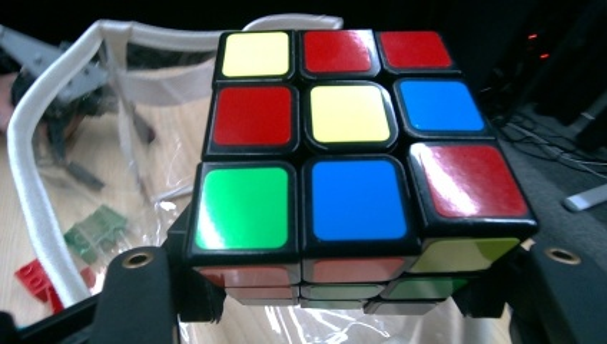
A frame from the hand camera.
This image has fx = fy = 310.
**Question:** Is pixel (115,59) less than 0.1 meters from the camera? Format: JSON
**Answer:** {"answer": false}

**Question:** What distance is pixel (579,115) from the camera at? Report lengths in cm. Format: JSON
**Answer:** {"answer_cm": 179.0}

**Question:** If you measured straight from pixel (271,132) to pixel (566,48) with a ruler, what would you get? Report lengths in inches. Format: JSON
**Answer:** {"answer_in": 62.7}

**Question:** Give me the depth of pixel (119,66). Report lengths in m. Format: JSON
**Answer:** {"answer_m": 0.202}

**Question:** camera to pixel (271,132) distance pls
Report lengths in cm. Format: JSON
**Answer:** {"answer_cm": 7.1}

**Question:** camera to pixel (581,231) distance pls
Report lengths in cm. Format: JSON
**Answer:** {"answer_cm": 129.4}

